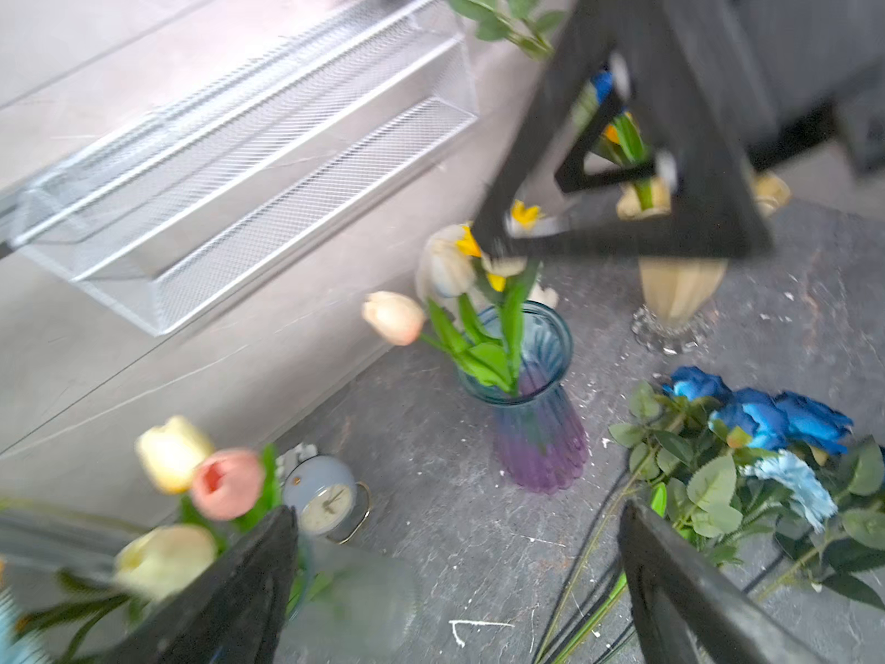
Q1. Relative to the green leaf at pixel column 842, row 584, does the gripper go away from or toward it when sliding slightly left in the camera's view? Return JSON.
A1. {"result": "away from"}

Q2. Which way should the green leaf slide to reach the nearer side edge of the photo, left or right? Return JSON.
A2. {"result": "right"}

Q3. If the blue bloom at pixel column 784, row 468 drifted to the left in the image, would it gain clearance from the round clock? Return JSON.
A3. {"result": "no"}

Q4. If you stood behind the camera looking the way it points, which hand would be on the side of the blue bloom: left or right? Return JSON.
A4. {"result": "right"}

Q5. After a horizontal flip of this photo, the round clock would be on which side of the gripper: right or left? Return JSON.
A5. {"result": "right"}

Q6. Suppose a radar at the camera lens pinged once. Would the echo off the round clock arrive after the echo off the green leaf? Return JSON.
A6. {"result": "yes"}

